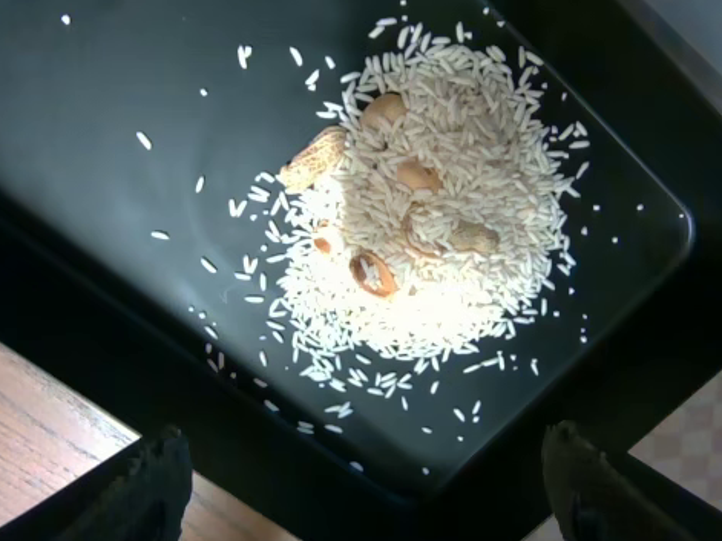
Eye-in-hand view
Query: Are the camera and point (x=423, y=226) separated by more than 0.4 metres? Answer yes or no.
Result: No.
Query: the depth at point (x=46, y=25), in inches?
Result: About 6.4 inches.
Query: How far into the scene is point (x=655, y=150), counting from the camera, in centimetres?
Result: About 17.0 centimetres.
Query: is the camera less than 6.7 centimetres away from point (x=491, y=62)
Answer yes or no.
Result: No.
